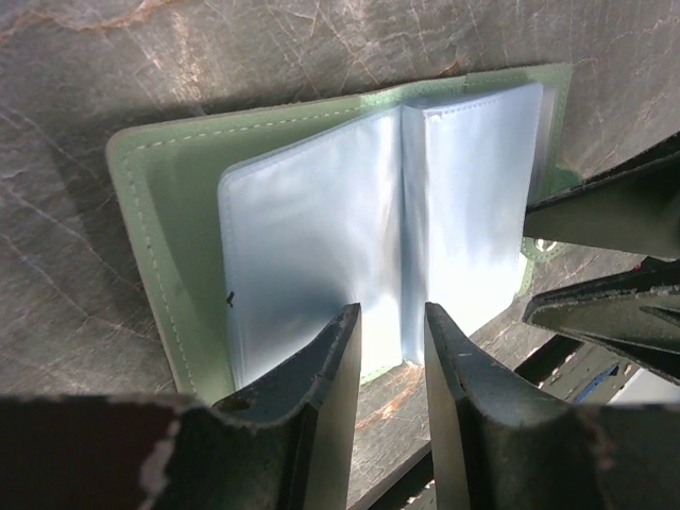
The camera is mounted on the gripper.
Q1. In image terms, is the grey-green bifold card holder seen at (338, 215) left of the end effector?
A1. yes

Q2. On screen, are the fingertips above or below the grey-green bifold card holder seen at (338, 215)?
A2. below

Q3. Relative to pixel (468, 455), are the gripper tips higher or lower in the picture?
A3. higher

